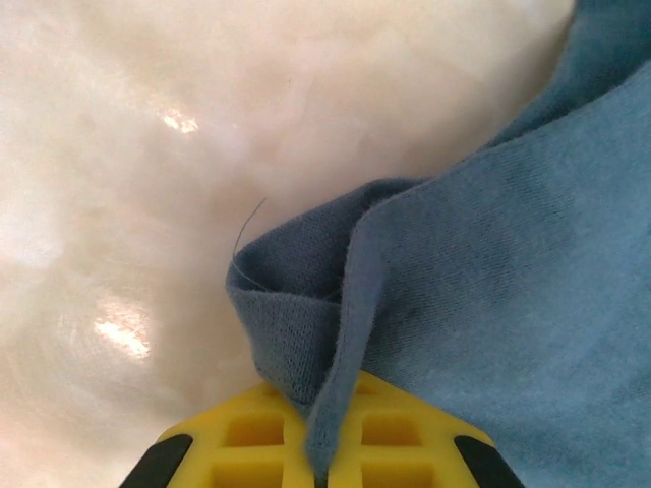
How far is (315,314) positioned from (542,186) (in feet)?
0.165

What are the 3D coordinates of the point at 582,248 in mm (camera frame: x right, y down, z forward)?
(54, 0, 81)

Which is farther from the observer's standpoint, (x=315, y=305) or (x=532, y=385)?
(x=532, y=385)

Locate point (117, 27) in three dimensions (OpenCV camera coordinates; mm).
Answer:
(-39, -42, 76)

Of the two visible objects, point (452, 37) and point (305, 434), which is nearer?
point (305, 434)

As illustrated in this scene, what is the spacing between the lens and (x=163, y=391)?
92 mm

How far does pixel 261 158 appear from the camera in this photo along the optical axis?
8.4cm

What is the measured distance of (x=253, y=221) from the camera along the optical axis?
0.087 metres

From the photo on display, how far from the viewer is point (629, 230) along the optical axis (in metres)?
0.083

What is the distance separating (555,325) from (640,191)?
0.032 meters

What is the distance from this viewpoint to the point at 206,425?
6.7 centimetres

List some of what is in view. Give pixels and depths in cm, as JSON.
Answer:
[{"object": "blue cloth", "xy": [304, 326], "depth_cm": 6.8}]

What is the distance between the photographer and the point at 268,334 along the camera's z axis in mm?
70

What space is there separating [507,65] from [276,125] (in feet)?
0.172

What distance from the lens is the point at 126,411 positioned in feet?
0.300

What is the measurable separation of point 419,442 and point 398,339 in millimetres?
22

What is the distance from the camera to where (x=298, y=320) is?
0.068 metres
